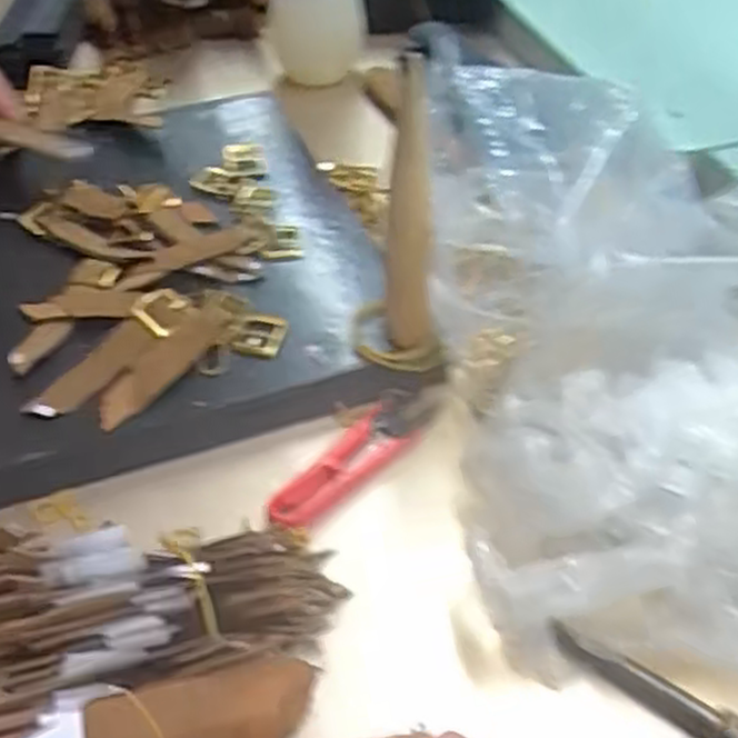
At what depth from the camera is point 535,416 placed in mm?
410

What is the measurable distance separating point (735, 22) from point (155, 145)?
1.883 ft

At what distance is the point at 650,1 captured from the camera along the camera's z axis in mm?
858

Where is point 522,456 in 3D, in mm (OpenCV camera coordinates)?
(68, 40, 392)

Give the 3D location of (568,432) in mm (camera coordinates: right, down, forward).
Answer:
(90, 31, 404)

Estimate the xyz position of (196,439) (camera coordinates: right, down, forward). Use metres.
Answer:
(-0.089, 0.038, 0.450)

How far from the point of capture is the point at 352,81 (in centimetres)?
71.1

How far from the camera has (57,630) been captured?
0.35m

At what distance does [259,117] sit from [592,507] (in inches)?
15.70

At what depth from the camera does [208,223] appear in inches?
21.72

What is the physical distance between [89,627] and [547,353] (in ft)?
0.78

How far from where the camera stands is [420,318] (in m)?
0.47

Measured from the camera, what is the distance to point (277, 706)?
13.09 inches

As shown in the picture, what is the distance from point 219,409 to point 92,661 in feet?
0.50

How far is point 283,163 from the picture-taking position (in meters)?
0.60

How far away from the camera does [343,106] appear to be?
2.332ft
